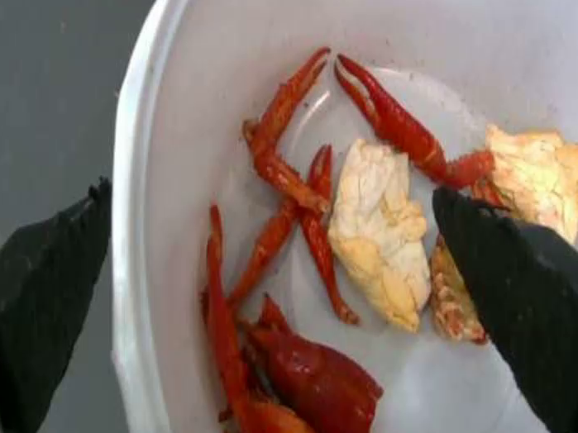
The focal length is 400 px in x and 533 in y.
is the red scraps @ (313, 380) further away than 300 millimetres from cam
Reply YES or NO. NO.
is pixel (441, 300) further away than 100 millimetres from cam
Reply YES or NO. YES.
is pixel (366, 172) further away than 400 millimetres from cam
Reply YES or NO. NO.
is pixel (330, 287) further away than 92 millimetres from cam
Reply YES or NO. YES.
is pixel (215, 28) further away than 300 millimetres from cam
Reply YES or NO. NO.
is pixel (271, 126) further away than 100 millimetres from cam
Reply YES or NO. YES.
